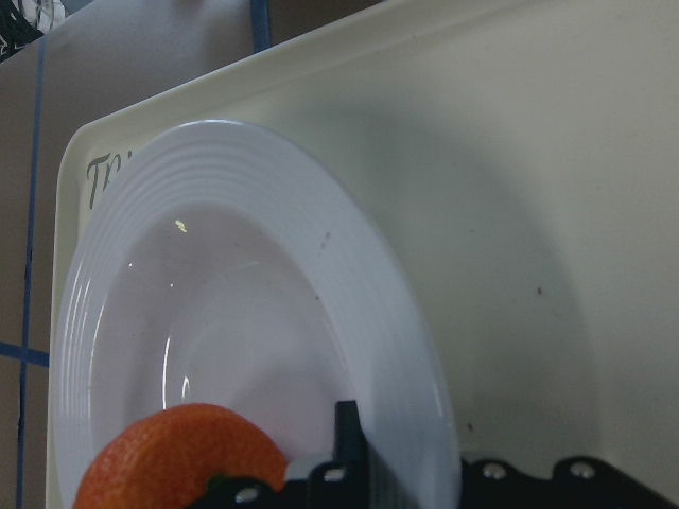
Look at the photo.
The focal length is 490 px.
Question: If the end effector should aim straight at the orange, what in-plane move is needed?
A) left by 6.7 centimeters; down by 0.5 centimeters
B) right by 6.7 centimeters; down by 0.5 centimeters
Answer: A

